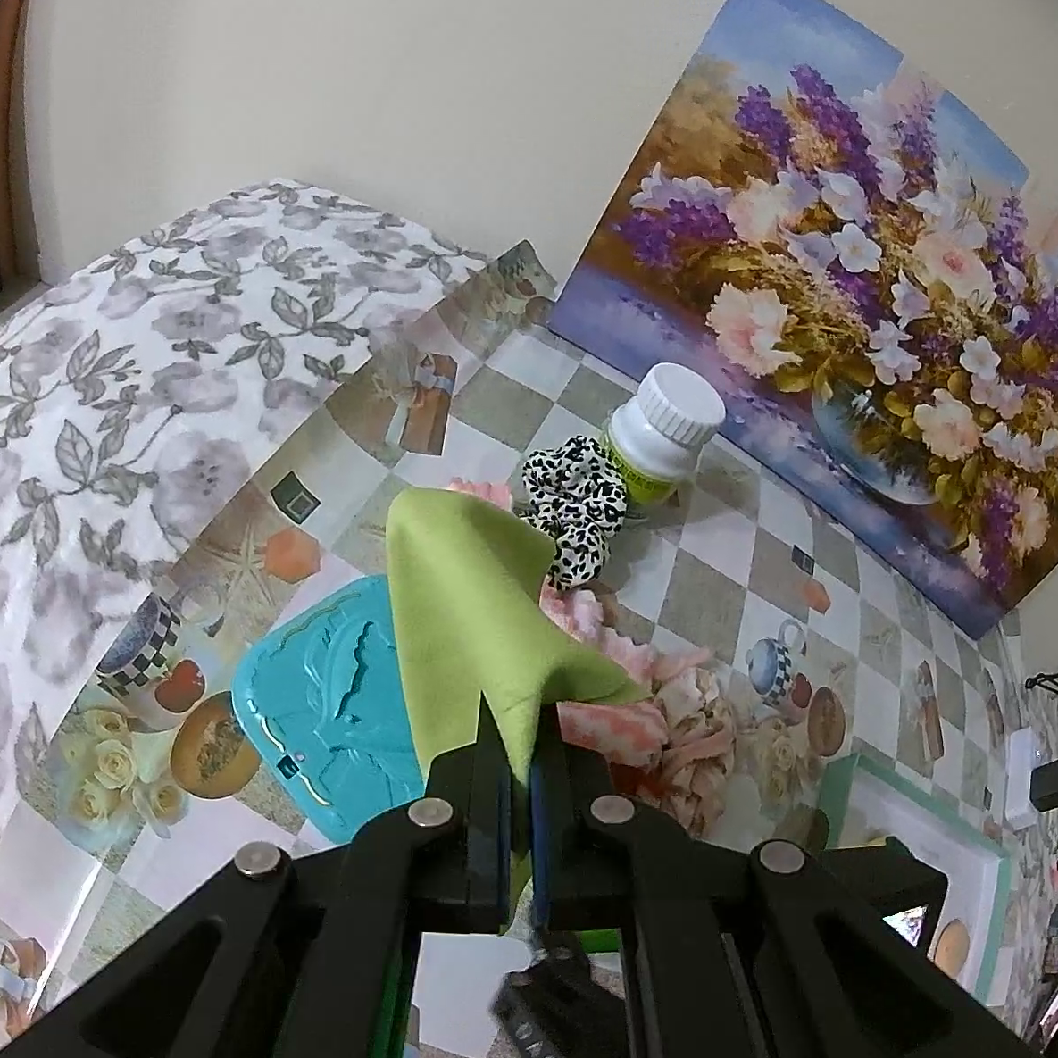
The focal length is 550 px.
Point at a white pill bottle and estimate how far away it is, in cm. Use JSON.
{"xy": [656, 435], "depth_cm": 28.9}
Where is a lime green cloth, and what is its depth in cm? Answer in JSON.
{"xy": [468, 568], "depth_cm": 12.8}
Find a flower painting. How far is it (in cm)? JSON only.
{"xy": [910, 335], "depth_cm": 33.0}
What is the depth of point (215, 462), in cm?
28.4
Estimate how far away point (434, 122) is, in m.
0.409
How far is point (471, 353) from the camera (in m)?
0.390
